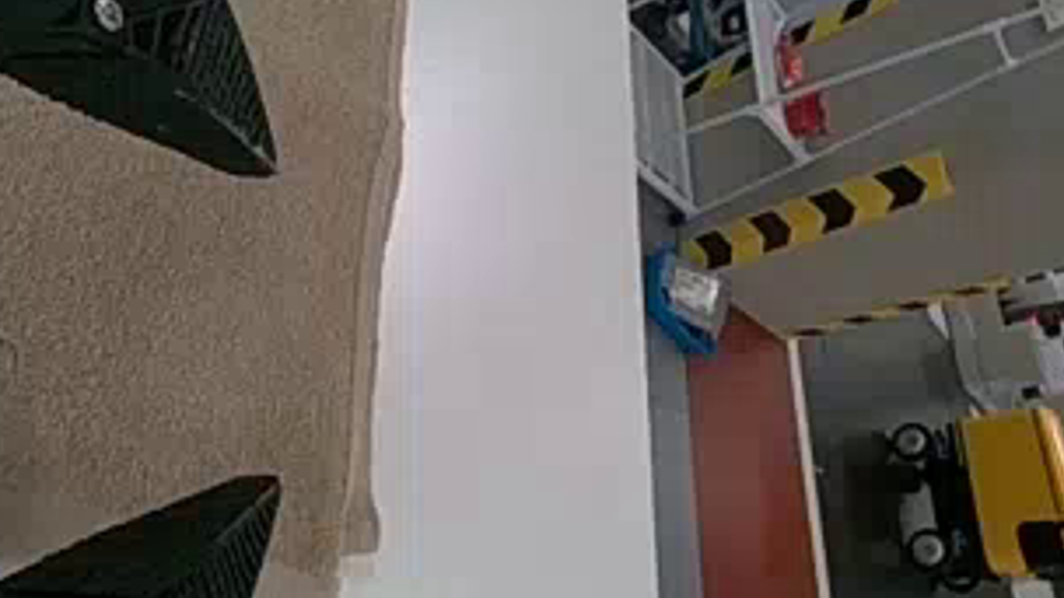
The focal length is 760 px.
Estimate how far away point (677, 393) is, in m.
2.231
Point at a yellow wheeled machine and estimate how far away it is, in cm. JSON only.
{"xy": [995, 519], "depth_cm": 341.2}
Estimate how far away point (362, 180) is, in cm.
31.8
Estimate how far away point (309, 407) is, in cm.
26.6
